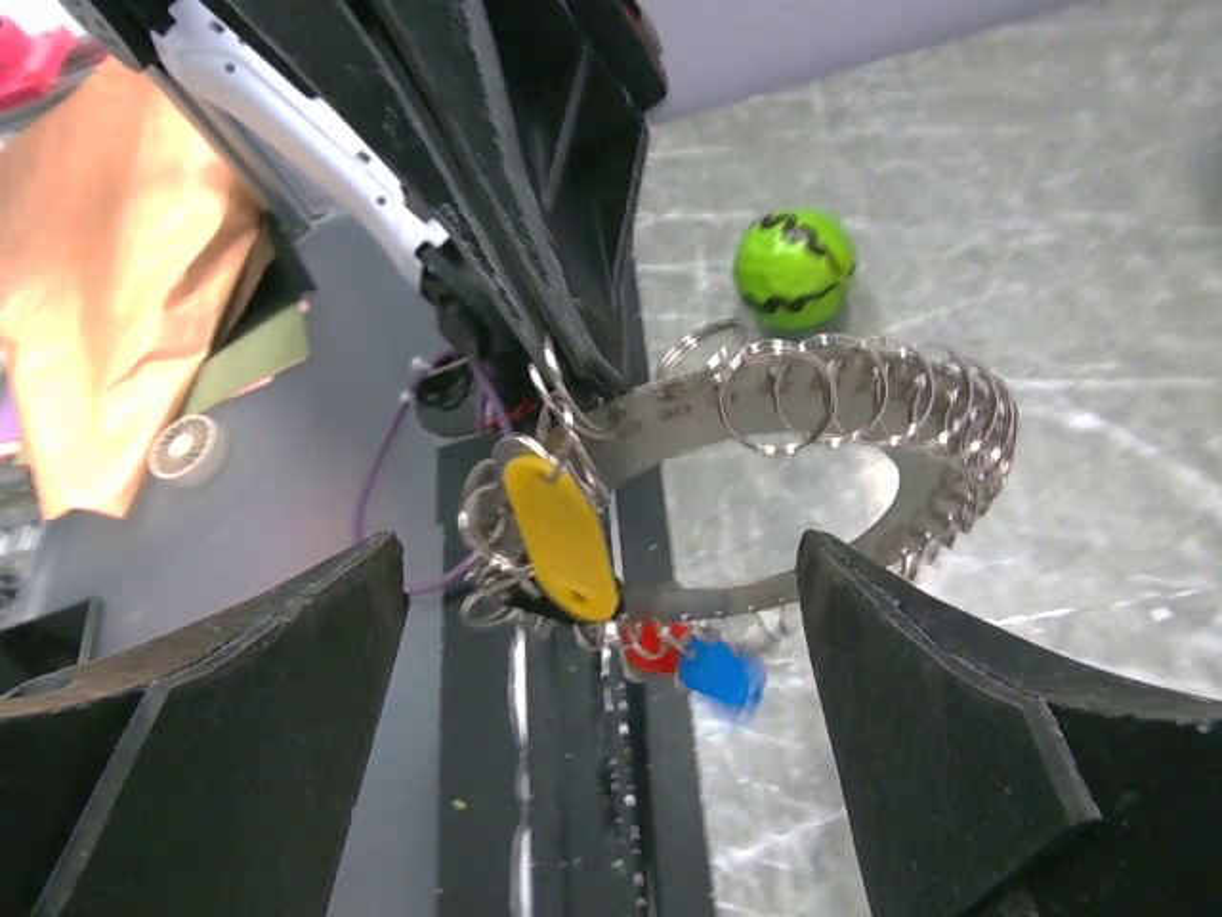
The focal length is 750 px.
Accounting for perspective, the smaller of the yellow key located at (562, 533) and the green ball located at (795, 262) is the yellow key.
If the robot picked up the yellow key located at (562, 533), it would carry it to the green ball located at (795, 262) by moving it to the right in the frame.
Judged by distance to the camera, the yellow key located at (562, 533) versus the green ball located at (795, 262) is closer.
